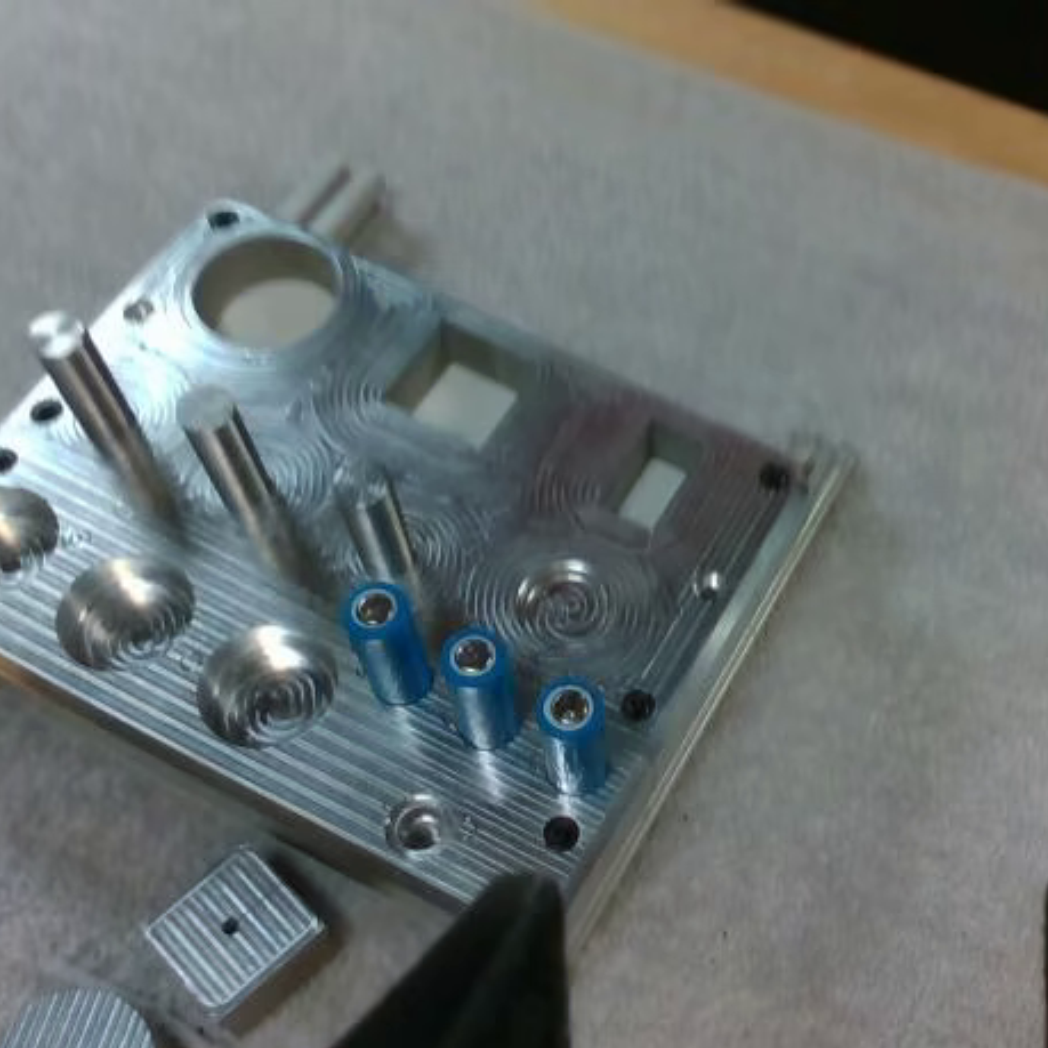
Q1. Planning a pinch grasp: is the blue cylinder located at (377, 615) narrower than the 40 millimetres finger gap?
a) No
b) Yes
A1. b) Yes

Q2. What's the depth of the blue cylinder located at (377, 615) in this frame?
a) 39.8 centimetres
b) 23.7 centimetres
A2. a) 39.8 centimetres

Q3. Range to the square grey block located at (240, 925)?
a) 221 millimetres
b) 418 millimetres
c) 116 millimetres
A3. b) 418 millimetres

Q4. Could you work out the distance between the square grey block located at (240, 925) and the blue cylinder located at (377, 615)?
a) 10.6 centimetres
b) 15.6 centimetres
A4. a) 10.6 centimetres

